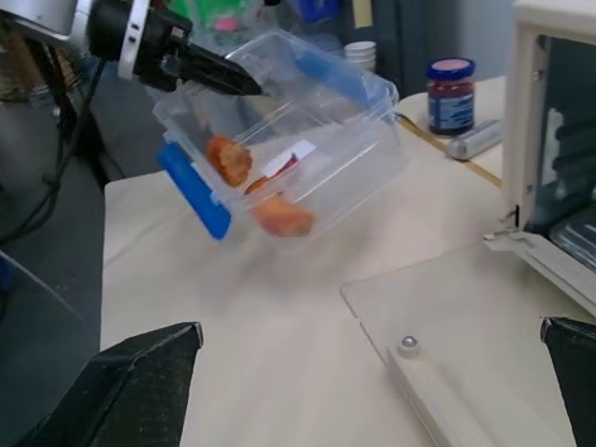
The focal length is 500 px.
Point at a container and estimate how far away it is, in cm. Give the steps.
Location: (451, 86)
Edge pixels: (428, 97), (474, 97)
Apparent size = 474 − 428 = 46 px
True size ≈ 5.4 cm
Distance from the camera = focal length × true size / apparent size = 500 × 5.4 / 46 = 58.7 cm
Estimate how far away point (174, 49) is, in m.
0.397
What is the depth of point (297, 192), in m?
0.368
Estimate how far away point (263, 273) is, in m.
0.442
